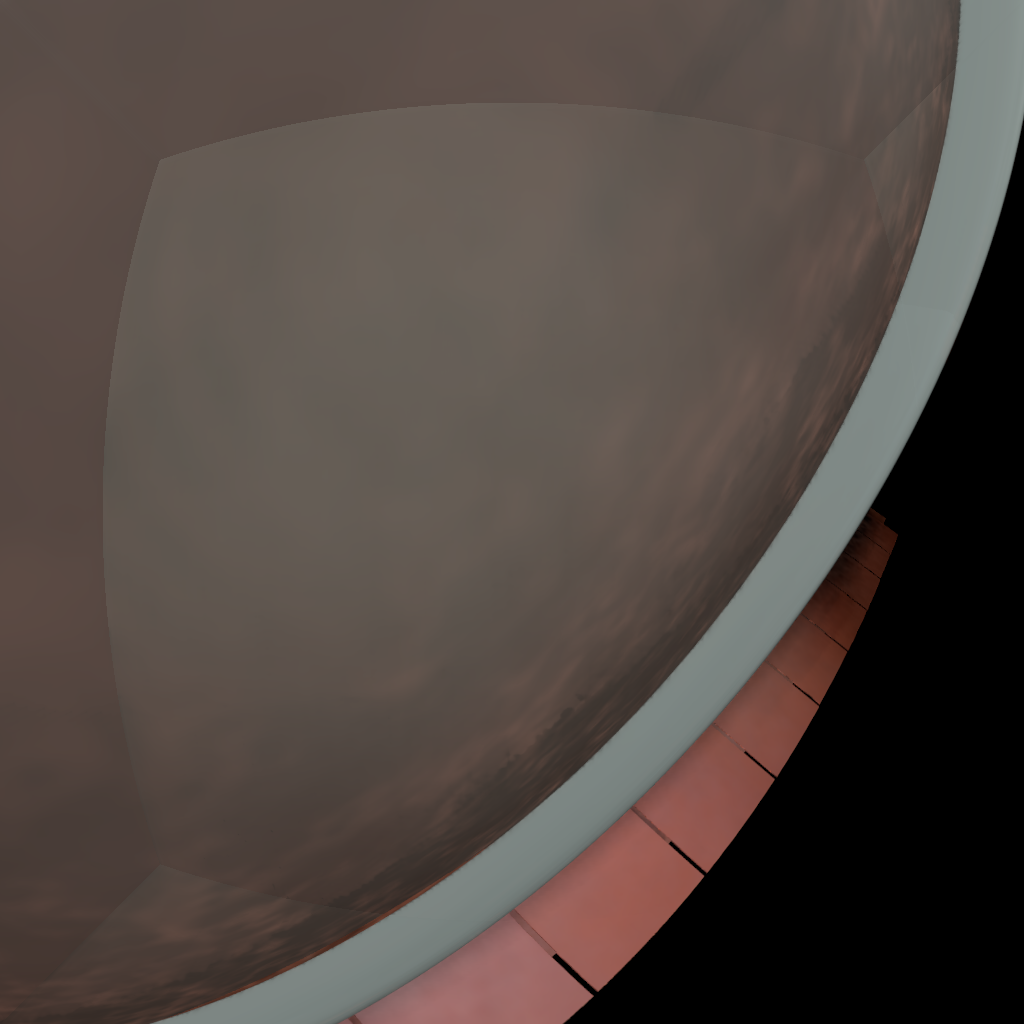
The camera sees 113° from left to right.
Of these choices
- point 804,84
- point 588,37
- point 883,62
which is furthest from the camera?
point 883,62

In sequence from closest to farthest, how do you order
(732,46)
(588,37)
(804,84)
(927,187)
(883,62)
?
1. (588,37)
2. (732,46)
3. (804,84)
4. (883,62)
5. (927,187)

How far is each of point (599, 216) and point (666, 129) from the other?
41mm

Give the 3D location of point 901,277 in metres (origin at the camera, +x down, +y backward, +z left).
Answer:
(-0.309, -0.503, -0.513)

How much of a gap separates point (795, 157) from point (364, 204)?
220 millimetres

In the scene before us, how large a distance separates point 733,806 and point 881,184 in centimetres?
102.6

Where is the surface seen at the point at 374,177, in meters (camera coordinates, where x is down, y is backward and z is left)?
(-0.068, -0.089, 0.028)

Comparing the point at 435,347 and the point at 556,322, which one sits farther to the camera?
the point at 556,322

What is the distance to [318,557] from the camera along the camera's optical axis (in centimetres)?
14.0

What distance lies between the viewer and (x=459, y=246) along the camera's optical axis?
11.3 centimetres

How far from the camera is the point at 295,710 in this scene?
172 millimetres

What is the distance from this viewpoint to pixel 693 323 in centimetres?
20.6

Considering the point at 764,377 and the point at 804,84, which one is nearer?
the point at 804,84

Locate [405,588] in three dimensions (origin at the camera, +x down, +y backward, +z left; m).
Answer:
(0.026, -0.176, 0.037)

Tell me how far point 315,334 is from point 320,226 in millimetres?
24

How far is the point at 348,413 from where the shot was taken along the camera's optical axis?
12.1 cm

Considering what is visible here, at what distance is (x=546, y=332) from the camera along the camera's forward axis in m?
0.15

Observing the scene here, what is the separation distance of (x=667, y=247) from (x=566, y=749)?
0.53 meters

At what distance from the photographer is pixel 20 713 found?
0.288 feet

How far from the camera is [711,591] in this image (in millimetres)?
578

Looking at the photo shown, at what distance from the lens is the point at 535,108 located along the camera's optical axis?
0.10 m

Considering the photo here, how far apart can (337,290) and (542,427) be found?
0.303 ft
